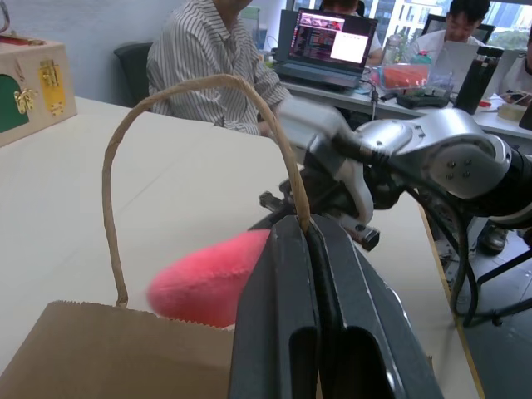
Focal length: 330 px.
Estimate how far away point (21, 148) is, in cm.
58.5
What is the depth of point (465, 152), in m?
0.26
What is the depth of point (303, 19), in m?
1.28
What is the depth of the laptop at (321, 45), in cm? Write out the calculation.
Actual size ≈ 31.5 cm
Edges: (291, 39), (368, 56)
Apparent size = √((368 - 291)² + (56 - 39)²) = 79 px
Depth = focal length · actual size / apparent size = 330 · 31.5 / 79 = 131.6 cm
